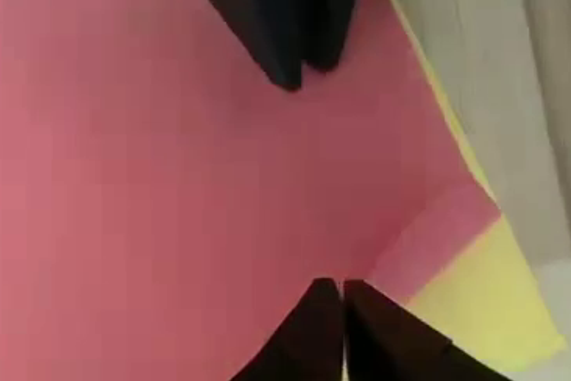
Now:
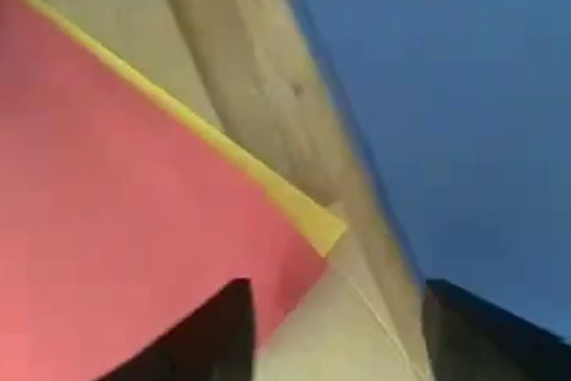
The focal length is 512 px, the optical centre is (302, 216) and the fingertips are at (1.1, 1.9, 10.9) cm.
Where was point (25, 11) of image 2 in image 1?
[397, 27]
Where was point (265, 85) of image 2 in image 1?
out of view
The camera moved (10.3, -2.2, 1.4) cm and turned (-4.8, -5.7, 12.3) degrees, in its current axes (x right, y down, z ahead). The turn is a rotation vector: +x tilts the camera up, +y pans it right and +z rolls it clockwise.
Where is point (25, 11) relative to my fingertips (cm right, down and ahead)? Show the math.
Same point in image 1: (397, 27)
Lens distortion: small
With the camera's turn undone = (397, 27) rotated by (4.8, 5.7, -12.3) degrees = (405, -50)
Parallax in x = 405 - 25 = 380 px
Pixels from centre = 405 - 302 = 103 px
Depth = (focal length * move right - pixels from centre * move ahead) / parallax = (512 * 10.3 - 103 * 1.4) / 380 = (5273.6 - 144.2) / 380 = 5129.4 / 380 = 13.5 cm
Right of the camera = (x - centre x) * depth / focal length = (25 - 302) * 13.5 / 512 = -7.3 cm
Down from the camera = (y - centre y) * depth / focal length = (11 - 216) * 13.5 / 512 = -5.4 cm
Offset = (right, down, depth) - fingertips = (-7.3, -5.4, 13.5) - (1.1, 1.9, 10.9) = (-8.4, -7.3, 2.6) cm
Would closing now pinch that exact spot? no
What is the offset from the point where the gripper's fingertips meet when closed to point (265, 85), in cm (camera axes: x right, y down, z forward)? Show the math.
Same point in image 1: out of view, so can't triangulate
Depth ≈ 12.3 cm
Right of the camera = (x - centre x) * depth / focal length = (265 - 302) * 12.3 / 512 = -0.9 cm
Down from the camera = (y - centre y) * depth / focal length = (85 - 216) * 12.3 / 512 = -3.1 cm
Offset = (right, down, depth) - fingertips = (-0.9, -3.1, 12.3) - (1.1, 1.9, 10.9) = (-2.0, -5.0, 1.4) cm
Would closing now pinch that exact spot? no
